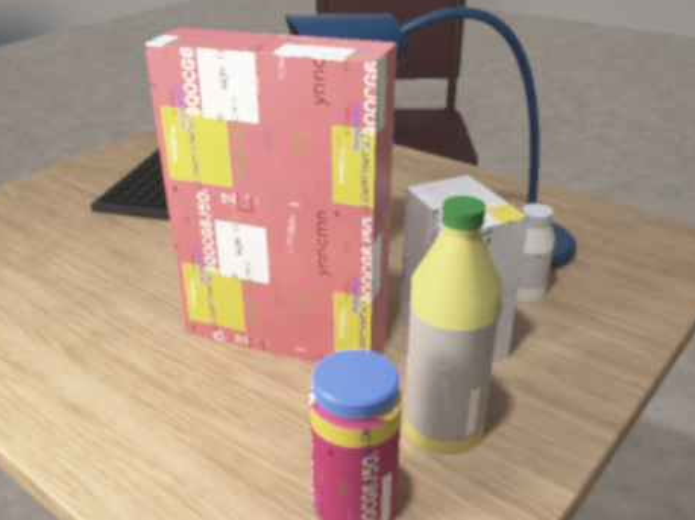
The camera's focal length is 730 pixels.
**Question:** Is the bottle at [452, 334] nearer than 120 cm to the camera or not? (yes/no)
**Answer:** yes

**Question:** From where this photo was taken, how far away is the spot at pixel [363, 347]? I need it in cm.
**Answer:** 67.7 cm or so.

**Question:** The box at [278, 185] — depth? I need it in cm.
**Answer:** It's about 62.0 cm away.

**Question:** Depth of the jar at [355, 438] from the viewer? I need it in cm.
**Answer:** 48.2 cm or so.

